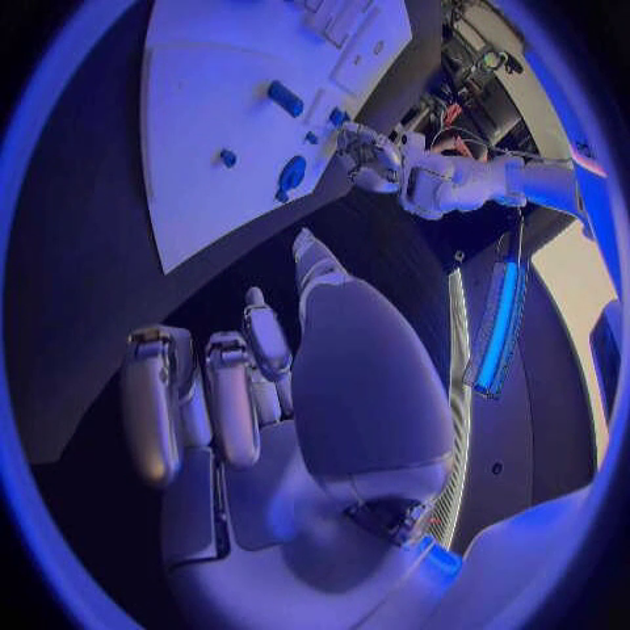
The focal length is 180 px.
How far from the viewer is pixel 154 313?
22.7 centimetres

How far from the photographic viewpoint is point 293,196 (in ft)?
1.247

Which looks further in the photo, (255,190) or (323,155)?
(323,155)

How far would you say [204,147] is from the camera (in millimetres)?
122

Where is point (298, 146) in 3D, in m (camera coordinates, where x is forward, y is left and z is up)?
(0.245, 0.020, 0.224)

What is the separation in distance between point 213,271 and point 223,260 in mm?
28

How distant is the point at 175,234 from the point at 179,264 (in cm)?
5.6

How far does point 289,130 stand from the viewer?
200mm

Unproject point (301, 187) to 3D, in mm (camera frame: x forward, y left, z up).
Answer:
(379, 22, 240)

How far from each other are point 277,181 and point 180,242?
0.187 metres

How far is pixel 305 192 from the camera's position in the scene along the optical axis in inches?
16.54

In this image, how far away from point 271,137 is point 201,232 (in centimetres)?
14.3

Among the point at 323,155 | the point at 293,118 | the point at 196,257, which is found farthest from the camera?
the point at 323,155

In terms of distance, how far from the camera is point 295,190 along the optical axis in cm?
37.2

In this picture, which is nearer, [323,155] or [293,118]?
[293,118]

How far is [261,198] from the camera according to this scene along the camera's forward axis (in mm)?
284

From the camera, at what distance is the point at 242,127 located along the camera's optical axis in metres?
0.140

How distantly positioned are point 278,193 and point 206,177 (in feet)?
0.568

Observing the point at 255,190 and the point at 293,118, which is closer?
the point at 293,118

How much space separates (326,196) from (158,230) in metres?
0.562

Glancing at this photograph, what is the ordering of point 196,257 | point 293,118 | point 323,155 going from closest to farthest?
point 293,118 < point 196,257 < point 323,155

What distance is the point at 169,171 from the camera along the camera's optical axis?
0.357ft

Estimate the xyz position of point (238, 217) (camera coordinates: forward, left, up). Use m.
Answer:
(0.266, 0.122, 0.130)
